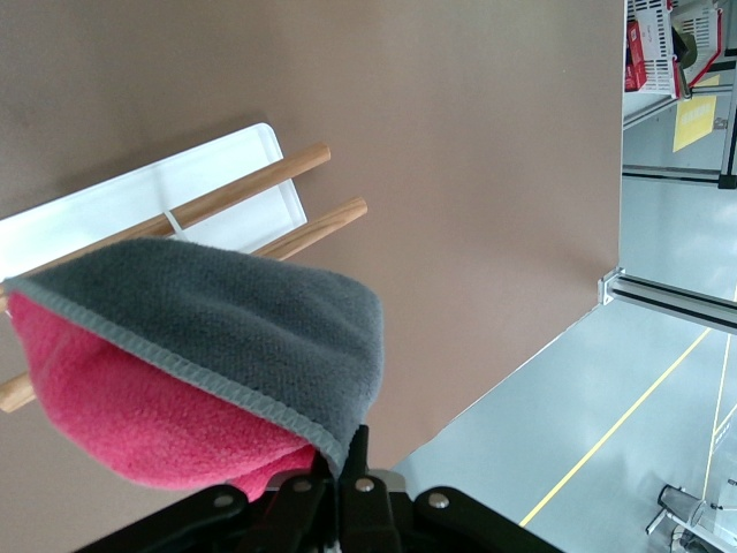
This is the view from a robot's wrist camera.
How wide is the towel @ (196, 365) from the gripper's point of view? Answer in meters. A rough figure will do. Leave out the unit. 0.08
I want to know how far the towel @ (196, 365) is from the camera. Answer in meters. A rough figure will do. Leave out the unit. 0.13
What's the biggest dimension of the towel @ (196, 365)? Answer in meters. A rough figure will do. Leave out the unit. 0.12
